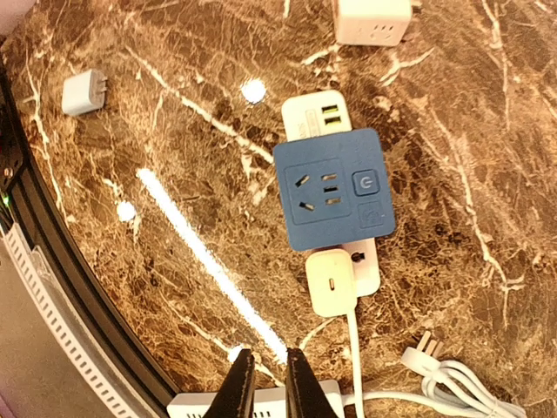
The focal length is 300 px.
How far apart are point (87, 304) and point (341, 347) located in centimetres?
27.5

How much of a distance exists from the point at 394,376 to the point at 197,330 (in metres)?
0.196

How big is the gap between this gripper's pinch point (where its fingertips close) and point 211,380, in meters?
0.218

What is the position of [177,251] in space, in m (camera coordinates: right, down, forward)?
(-0.086, 0.038, 0.265)

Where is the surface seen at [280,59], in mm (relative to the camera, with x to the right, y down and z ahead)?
(9, -135, 246)

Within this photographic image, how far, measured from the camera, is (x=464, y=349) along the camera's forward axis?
0.229 m

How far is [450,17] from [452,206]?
0.631 ft

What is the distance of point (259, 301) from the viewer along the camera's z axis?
0.837ft

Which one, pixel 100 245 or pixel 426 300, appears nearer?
pixel 426 300

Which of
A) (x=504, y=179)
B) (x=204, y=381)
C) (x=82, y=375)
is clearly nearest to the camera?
(x=504, y=179)

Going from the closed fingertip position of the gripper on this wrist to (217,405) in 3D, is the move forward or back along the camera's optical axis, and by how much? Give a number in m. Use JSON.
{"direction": "back", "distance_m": 0.032}

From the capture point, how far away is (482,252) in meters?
0.225

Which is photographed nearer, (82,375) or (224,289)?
(224,289)

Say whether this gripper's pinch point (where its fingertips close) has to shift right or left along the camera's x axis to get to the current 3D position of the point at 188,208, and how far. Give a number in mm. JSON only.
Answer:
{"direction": "left", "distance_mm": 74}

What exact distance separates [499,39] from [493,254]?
0.222 m

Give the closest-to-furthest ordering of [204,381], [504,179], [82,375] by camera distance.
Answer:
[504,179], [204,381], [82,375]

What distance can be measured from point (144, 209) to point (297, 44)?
0.210 meters

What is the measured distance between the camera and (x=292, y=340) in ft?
0.828

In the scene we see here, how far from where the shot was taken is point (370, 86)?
0.236 metres

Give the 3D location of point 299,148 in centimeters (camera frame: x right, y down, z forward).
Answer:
(1.6, -3.3, 15.6)

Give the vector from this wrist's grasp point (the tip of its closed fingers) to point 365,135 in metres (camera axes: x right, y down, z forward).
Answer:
(0.051, -0.092, 0.058)

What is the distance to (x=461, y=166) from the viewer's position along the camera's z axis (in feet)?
0.743

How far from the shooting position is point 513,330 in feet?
0.721

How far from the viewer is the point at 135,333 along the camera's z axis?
0.902 ft

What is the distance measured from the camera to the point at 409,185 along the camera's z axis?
23.4 centimetres

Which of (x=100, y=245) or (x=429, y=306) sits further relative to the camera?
(x=100, y=245)

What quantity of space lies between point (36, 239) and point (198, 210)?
0.762 ft
